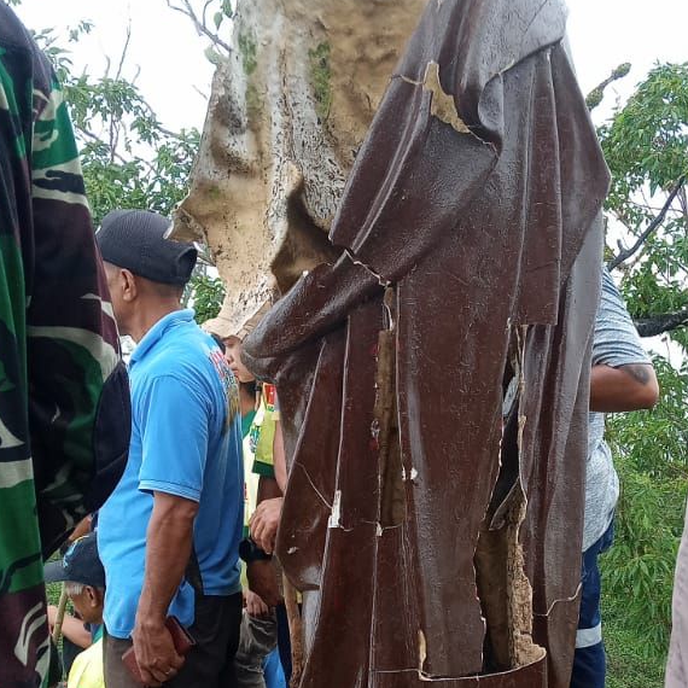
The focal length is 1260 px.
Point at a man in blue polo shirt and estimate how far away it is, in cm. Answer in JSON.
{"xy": [173, 536], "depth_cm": 267.4}
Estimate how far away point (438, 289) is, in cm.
194.9
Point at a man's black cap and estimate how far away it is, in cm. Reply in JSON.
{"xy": [145, 246], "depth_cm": 278.5}
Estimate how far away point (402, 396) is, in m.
1.959
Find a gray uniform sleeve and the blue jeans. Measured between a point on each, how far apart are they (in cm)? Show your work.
Gray uniform sleeve: pixel (614, 332), depth ≈ 290.8 cm
Blue jeans: pixel (586, 675), depth ≈ 332.8 cm
Gap across the image ≈ 84.3 cm
Depth gap = 332.8 − 290.8 = 42.0 cm
Distance = √(gap across the image² + depth gap²) = √(84.3² + 42.0²) = 94.2 cm
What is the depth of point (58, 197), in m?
1.552
